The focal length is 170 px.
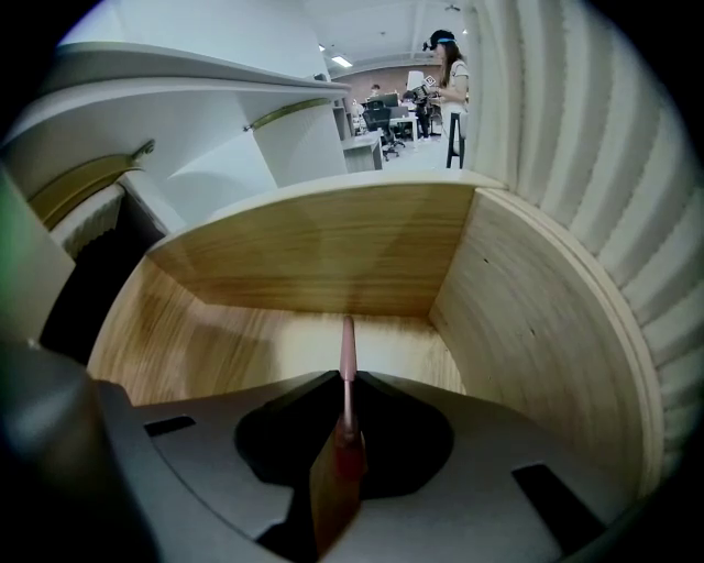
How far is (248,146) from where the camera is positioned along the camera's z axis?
561 millimetres

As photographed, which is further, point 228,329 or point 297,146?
point 297,146

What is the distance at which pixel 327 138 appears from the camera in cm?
43.1

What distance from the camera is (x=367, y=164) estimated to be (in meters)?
1.133

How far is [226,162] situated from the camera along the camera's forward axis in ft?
1.626

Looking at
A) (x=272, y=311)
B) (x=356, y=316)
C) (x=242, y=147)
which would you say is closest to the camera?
(x=356, y=316)

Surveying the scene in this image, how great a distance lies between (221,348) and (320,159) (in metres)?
0.594

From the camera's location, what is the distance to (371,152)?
1048 mm

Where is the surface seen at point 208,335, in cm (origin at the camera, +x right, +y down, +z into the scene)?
(-15.1, 4.9, 14.7)

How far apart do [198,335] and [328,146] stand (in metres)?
0.618

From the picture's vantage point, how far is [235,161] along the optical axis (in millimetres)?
540

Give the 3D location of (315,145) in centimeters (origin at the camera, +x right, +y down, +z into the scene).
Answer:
(-10.5, -46.0, 42.9)

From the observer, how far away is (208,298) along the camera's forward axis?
15.9 centimetres

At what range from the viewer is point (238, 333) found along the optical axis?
0.143 metres

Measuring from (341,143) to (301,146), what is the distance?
121.3 centimetres

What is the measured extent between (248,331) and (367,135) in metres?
1.993

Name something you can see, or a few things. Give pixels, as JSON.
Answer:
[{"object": "thin pink stick", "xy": [347, 346]}, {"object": "light wooden drawer", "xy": [307, 265]}]

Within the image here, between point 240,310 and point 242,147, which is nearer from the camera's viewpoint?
point 240,310
